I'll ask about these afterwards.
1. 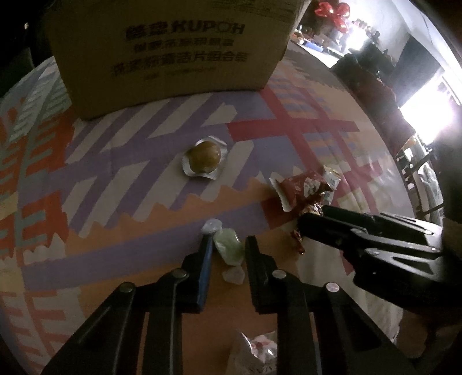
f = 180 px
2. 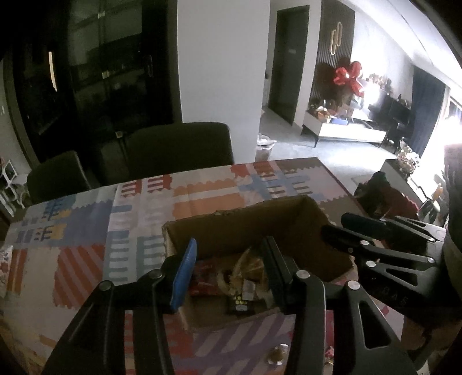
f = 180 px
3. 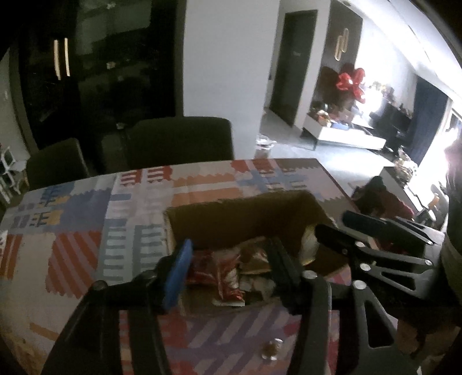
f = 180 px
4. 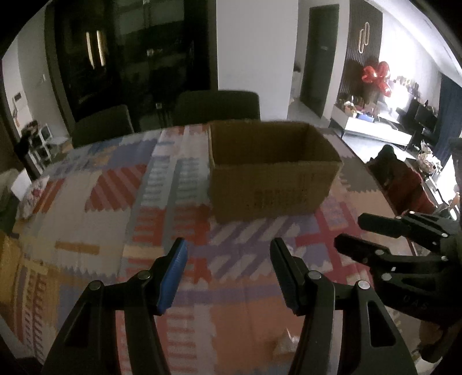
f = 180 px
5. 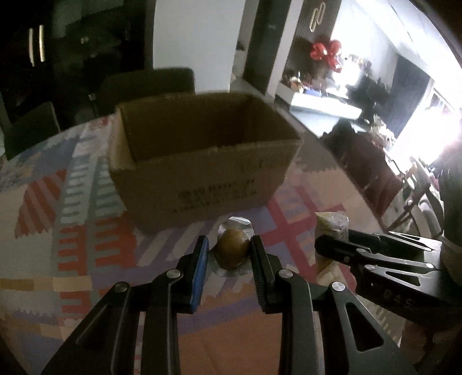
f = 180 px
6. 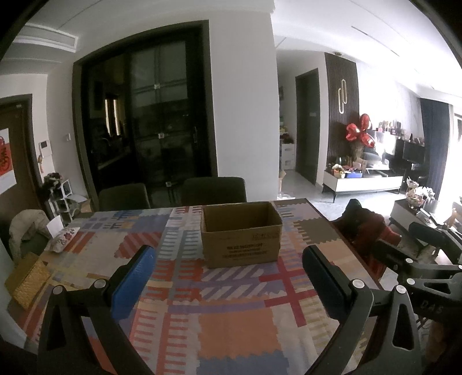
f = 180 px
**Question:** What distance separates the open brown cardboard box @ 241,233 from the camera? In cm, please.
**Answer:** Approximately 47.1 cm.

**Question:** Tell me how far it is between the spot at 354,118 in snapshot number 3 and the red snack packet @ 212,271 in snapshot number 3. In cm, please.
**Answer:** ~321.1 cm

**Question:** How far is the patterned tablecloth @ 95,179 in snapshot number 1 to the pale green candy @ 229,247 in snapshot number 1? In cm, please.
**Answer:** The distance is about 12.6 cm.

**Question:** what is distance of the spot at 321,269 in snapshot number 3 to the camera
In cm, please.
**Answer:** 25.3 cm.

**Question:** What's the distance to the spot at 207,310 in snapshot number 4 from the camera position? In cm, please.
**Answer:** Roughly 24.8 cm from the viewpoint.

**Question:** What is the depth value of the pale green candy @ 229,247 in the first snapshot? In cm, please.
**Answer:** It's about 11.7 cm away.

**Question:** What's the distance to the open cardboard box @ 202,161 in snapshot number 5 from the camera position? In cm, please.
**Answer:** 17.2 cm, roughly.

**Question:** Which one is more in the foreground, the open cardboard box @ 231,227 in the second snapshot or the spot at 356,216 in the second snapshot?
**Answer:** That's the spot at 356,216 in the second snapshot.

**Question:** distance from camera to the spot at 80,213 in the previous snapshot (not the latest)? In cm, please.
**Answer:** About 24.8 cm from the camera.

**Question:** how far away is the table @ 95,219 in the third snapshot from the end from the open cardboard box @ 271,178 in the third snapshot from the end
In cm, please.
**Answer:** Around 42.9 cm, point to point.

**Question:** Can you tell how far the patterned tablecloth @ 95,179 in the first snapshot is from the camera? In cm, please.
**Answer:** Roughly 12.1 cm.

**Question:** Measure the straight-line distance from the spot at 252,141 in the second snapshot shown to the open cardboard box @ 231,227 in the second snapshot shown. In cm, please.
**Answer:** About 129.3 cm.

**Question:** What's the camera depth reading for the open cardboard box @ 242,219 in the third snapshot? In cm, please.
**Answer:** Maybe 29.0 cm.

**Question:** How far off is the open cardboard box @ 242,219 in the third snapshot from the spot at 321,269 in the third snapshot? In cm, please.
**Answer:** Estimated: 16.2 cm.

